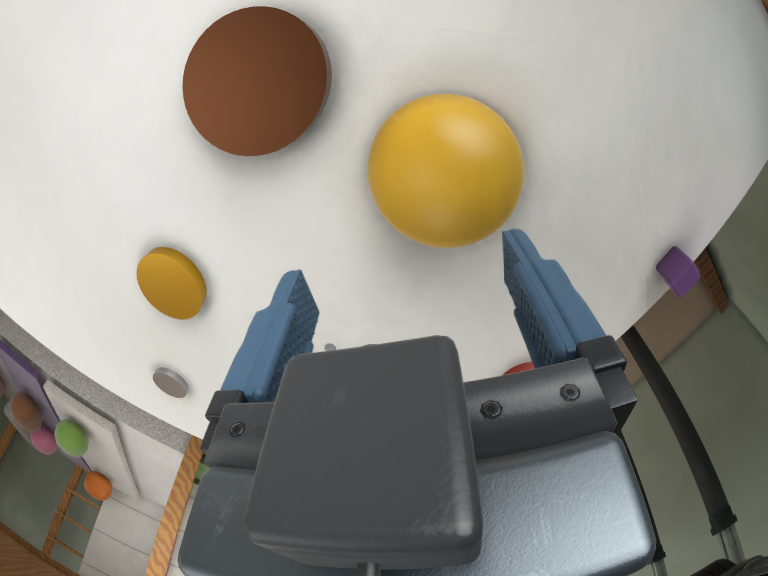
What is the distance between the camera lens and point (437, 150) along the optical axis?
0.457 feet

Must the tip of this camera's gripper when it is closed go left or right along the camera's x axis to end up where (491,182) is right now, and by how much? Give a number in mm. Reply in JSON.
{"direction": "right", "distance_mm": 40}

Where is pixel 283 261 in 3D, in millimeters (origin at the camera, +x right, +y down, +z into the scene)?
(-69, -18, 221)

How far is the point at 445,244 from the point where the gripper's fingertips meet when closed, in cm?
3.3

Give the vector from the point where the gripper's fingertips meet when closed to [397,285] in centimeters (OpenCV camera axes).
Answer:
(0.0, 0.5, 7.2)

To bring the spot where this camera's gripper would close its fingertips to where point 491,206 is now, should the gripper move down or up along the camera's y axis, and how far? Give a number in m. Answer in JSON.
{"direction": "up", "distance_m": 0.032}

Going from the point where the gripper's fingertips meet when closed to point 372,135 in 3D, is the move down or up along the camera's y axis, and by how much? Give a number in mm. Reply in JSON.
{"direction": "up", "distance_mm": 78}

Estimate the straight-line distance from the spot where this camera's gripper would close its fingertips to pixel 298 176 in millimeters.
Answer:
89

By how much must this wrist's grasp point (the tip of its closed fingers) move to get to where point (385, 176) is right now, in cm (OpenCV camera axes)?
(-0.9, -4.8, -0.1)

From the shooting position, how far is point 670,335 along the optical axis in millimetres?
1297

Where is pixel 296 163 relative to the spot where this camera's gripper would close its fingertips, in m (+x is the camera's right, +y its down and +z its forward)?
(-0.061, -0.066, 0.023)

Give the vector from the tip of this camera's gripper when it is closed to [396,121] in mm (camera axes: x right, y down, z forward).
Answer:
(-3, -76, -6)

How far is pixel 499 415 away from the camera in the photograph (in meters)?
0.062

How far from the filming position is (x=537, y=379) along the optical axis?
0.067 meters

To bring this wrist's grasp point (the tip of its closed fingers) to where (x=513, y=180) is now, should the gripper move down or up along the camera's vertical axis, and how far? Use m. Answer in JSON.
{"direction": "up", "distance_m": 0.046}

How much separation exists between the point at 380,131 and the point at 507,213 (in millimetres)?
79

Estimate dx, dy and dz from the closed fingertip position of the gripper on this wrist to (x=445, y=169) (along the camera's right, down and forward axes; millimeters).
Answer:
(18, -46, -17)

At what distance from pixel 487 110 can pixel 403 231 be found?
7.9 cm

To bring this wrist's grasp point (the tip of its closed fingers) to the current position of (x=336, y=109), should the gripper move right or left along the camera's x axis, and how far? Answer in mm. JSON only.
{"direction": "left", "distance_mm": 36}
